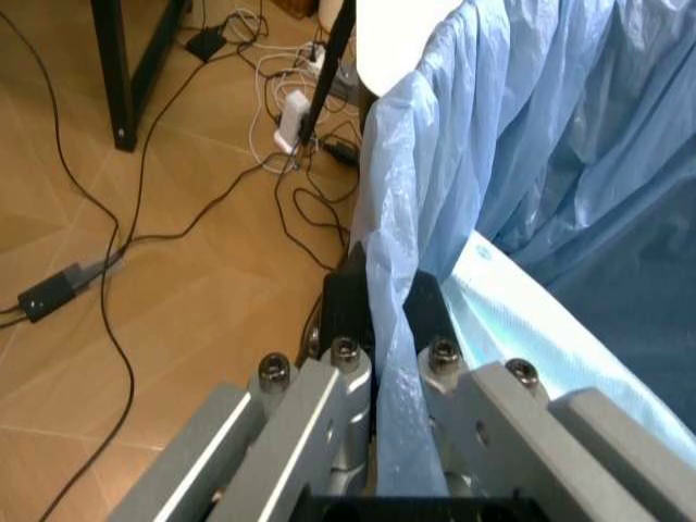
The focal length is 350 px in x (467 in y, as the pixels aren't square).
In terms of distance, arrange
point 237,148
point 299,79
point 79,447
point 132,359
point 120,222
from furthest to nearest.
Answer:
point 299,79, point 237,148, point 120,222, point 132,359, point 79,447

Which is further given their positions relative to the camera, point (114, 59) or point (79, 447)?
point (114, 59)

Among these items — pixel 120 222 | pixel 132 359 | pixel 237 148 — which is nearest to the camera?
pixel 132 359

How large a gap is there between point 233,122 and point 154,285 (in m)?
0.556

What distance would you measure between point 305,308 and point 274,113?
0.640m

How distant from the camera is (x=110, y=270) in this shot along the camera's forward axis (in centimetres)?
88.2

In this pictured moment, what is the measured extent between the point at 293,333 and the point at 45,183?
2.374 ft

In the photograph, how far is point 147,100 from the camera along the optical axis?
3.788 feet

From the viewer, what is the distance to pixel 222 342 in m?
0.896

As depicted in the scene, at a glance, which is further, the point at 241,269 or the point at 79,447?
the point at 241,269

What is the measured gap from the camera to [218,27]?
1.458 metres

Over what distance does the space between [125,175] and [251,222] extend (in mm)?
370

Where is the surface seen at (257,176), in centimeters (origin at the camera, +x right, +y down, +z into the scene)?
(-29.3, -21.8, 117.6)

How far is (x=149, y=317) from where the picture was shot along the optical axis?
0.864 metres

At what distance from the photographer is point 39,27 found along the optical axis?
3.800 ft

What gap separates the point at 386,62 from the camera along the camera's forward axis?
284 mm

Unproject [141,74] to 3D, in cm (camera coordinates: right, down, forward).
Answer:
(-66.2, -46.3, 113.7)

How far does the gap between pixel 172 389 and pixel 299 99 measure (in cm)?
76.5

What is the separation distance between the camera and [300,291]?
1.037 m

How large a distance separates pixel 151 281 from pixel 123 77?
415 mm

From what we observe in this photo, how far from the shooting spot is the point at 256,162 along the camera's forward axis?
1.204m

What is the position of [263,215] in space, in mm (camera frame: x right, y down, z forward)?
(-257, -114, 1115)
